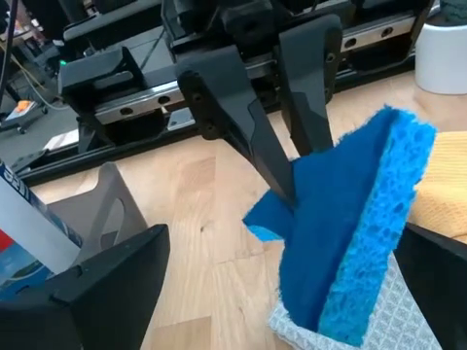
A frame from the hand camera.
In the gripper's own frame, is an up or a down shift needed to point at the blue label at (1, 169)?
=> down
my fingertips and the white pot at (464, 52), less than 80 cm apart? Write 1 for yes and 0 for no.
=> 1
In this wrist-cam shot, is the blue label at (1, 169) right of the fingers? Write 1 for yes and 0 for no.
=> 0
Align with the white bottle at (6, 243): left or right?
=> left
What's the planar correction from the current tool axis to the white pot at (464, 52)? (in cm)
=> right 21 cm and up 7 cm
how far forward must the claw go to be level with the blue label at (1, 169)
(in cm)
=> around 13 cm
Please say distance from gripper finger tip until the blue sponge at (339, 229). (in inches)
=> around 1 in
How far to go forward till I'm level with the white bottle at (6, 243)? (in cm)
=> around 9 cm
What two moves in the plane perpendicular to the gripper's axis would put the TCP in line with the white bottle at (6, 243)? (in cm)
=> left 18 cm and down 6 cm
